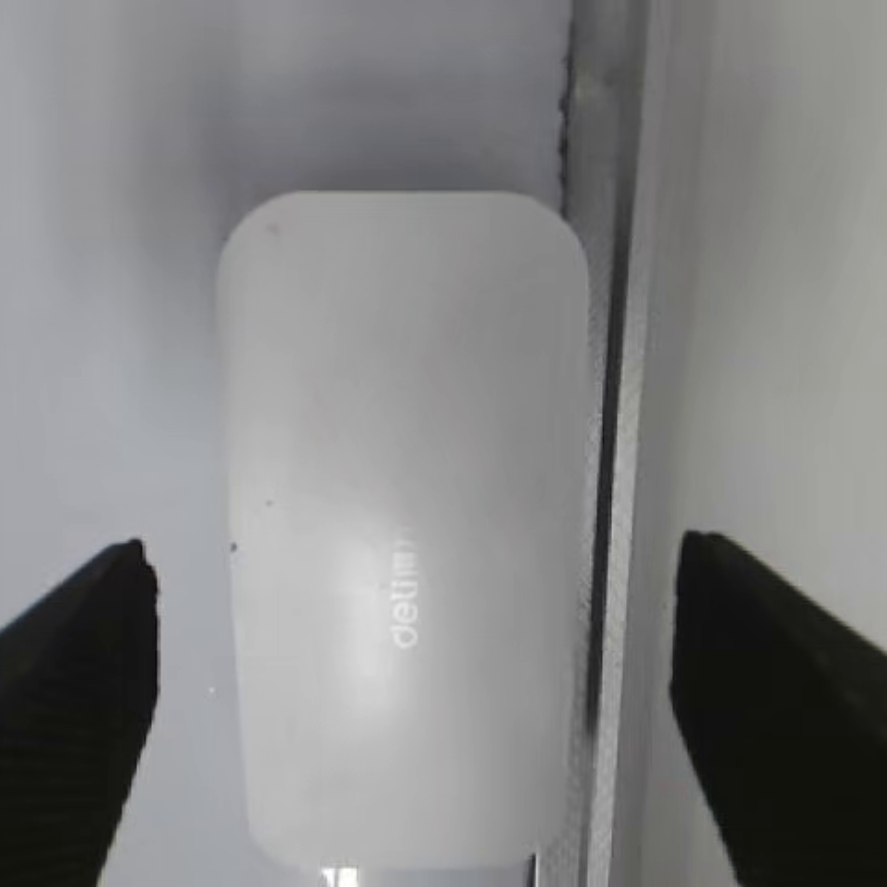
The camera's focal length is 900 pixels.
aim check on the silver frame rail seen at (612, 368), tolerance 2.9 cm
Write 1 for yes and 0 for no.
0
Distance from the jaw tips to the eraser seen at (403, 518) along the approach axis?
Approximately 40 mm.
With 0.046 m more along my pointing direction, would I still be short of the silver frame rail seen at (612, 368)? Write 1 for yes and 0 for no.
1
